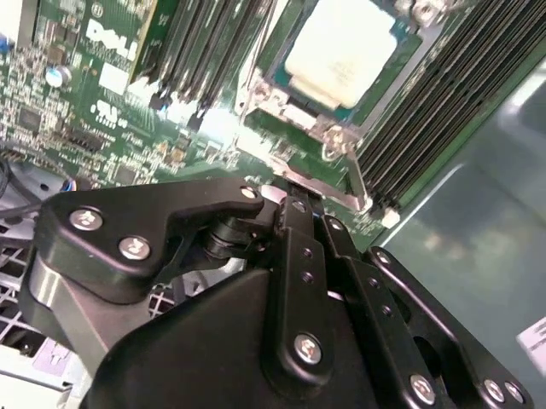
Input: I wonder if the spot at (59, 327) is further away from the camera than the spot at (187, 19).
Output: no
Input: Quick one: depth of the spot at (15, 312)?
Output: 20 centimeters
Input: Find the depth of the spot at (474, 221).
Output: 17 centimeters
